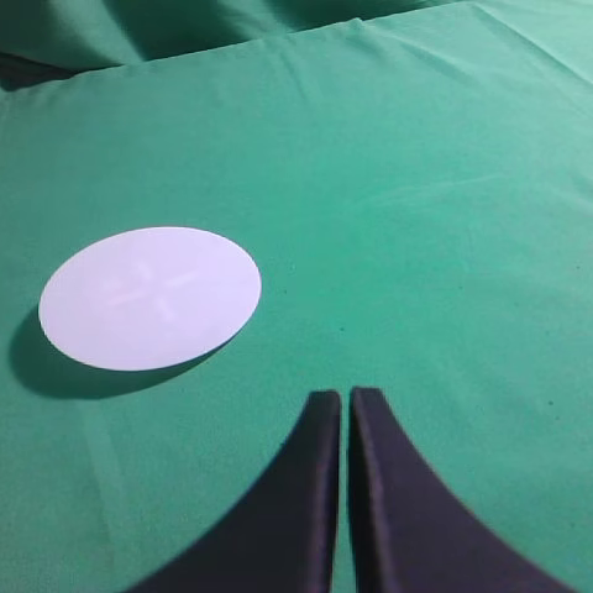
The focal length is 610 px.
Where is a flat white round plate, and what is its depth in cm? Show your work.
Position in the image: (151, 298)
Edge pixels: (40, 319), (260, 278)
Apparent span = sqrt((260 - 40)^2 + (319 - 278)^2) = 224 px
True span: about 11.9 cm
Distance from the camera = focal length * true span / apparent span = 610 * 11.9 / 224 = 32.4 cm
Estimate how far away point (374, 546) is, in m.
0.070
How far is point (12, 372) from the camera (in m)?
0.316
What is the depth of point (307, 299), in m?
0.338
